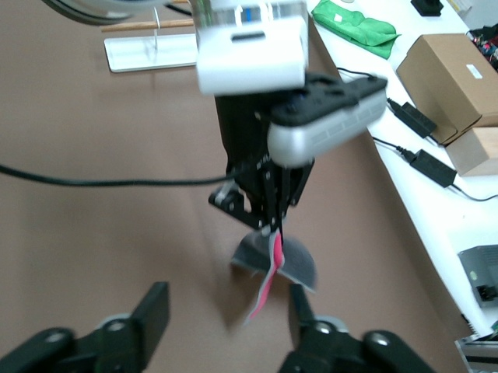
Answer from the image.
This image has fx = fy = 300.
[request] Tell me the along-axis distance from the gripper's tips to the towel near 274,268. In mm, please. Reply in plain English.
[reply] Ignoring sideways offset, the towel near 274,268 is ahead of the fingertips along the approach axis by 209 mm.
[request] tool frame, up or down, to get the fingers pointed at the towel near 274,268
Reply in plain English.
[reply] For pointing at the towel near 274,268, the required vertical shift in the gripper frame is down.
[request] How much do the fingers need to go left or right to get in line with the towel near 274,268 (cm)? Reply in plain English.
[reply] The side offset from the fingertips to the towel near 274,268 works out to 4.2 cm to the right.
